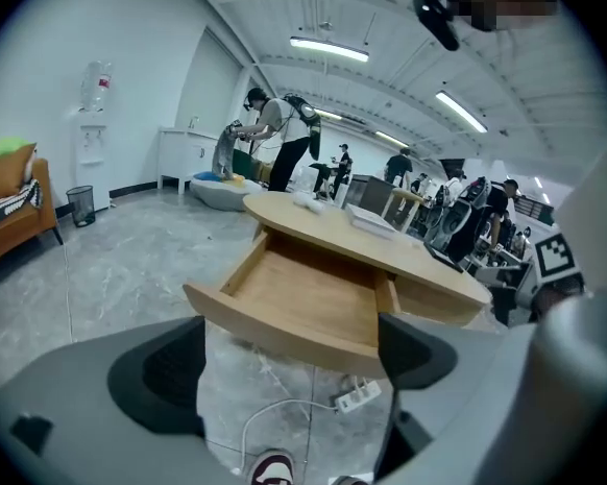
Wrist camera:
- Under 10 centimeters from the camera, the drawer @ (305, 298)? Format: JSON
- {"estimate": false}
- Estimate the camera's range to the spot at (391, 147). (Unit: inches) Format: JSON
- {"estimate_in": 183.5}
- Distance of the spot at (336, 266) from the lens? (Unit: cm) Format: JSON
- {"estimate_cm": 46.0}
